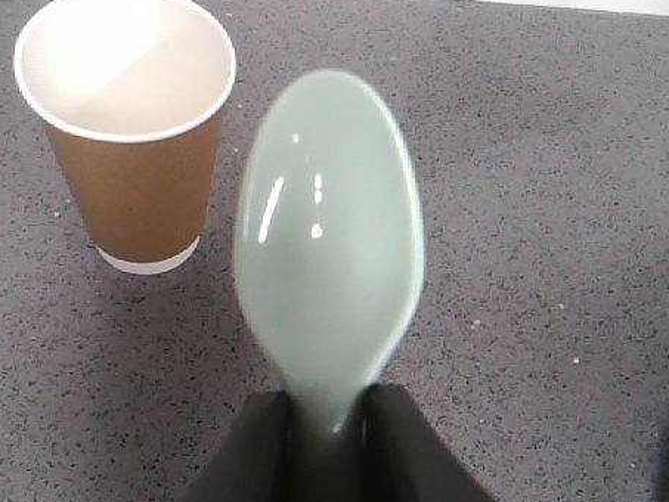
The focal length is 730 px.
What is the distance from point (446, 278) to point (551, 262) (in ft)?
0.225

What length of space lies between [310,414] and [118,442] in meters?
0.261

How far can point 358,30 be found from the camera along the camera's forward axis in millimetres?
526

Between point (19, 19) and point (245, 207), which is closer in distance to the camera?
point (245, 207)

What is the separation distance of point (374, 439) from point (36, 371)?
302 mm

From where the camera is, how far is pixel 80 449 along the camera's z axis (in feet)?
1.125

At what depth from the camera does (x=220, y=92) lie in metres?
0.317

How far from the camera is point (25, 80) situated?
0.290 metres

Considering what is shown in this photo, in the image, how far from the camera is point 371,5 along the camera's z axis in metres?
0.542

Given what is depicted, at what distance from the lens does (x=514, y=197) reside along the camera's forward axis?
0.467m

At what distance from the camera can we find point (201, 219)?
38.3cm

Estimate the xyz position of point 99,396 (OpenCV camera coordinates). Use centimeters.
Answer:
(-11.6, 7.2, 35.8)

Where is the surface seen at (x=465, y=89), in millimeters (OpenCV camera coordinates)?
(91, -113, 511)

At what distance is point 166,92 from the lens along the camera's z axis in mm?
351

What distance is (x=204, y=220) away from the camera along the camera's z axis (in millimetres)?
398

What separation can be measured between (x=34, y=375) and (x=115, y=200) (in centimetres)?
10.5

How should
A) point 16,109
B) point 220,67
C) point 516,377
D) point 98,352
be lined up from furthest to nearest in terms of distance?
point 16,109 → point 516,377 → point 98,352 → point 220,67

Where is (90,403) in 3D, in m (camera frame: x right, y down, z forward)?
(-0.119, 0.075, 0.355)

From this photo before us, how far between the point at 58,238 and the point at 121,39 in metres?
0.125

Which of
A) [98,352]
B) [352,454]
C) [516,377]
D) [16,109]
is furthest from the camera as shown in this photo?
[16,109]

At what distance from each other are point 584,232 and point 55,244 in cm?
31.5

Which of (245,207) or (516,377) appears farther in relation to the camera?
(516,377)
